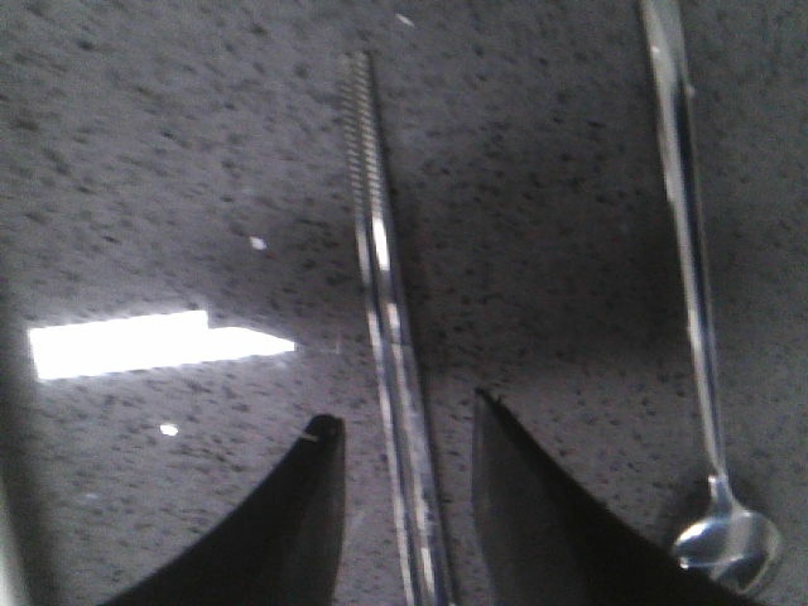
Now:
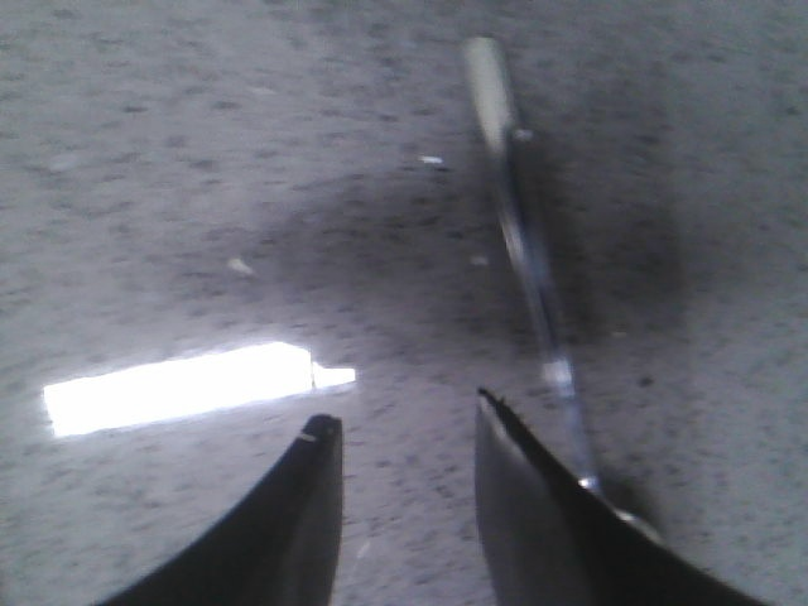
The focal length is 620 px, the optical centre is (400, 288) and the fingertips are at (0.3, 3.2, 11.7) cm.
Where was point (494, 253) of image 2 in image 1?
[643, 222]
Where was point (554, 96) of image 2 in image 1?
[730, 52]
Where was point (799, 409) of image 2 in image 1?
out of view
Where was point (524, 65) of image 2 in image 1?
[700, 13]
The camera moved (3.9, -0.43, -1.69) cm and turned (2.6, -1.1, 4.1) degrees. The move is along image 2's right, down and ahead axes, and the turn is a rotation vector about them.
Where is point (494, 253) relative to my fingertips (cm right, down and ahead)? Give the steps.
In image 1: (643, 222)
Lens distortion: small
Without the rotation = (643, 222) rotated by (-2.6, 1.1, -4.1) degrees = (651, 232)
Parallax in x = 651 - 494 = 157 px
Pixels from centre = 651 - 400 = 251 px
Depth = (focal length · move right - pixels from centre · move ahead) / parallax = (620 · 3.9 - 251 · (-1.69)) / 157 = (2418 - (-424.19)) / 157 = 2842.19 / 157 = 18.1 cm
Right of the camera = (x - centre x) · depth / focal length = (494 - 400) · 18.1 / 620 = 2.7 cm
Down from the camera = (y - centre y) · depth / focal length = (253 - 288) · 18.1 / 620 = -1.0 cm
From the fingertips = (right, down, depth) - fingertips = (2.7, -1.0, 18.1) - (0.3, 3.2, 11.7) = (2.4, -4.2, 6.4) cm
Would closing now pinch that exact spot? no
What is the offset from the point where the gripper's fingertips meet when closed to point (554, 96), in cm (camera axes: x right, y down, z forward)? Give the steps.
In image 1: (730, 52)
Lens distortion: small
Without the rotation = (730, 52) rotated by (-2.6, 1.1, -4.1) degrees = (723, 58)
Parallax in x = 723 - 554 = 169 px
Pixels from centre = 723 - 400 = 323 px
Depth = (focal length · move right - pixels from centre · move ahead) / parallax = (620 · 3.9 - 323 · (-1.69)) / 169 = (2418 - (-545.87)) / 169 = 2963.87 / 169 = 17.5 cm
Right of the camera = (x - centre x) · depth / focal length = (554 - 400) · 17.5 / 620 = 4.3 cm
Down from the camera = (y - centre y) · depth / focal length = (96 - 288) · 17.5 / 620 = -5.4 cm
From the fingertips = (right, down, depth) - fingertips = (4.3, -5.4, 17.5) - (0.3, 3.2, 11.7) = (4.0, -8.6, 5.8) cm
Would closing now pinch that exact spot? no
